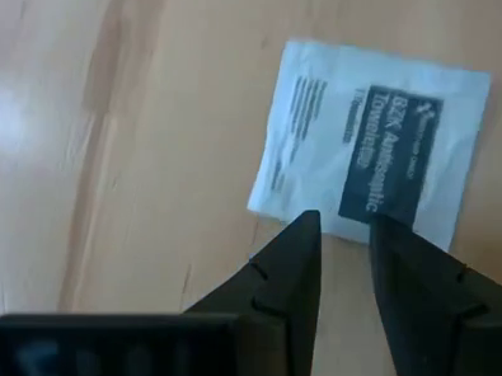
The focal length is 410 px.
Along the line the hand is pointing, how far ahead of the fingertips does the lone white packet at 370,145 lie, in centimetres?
0.9 centimetres.

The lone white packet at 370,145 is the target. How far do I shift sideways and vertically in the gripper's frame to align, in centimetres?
Right 0.8 centimetres; up 2.1 centimetres.

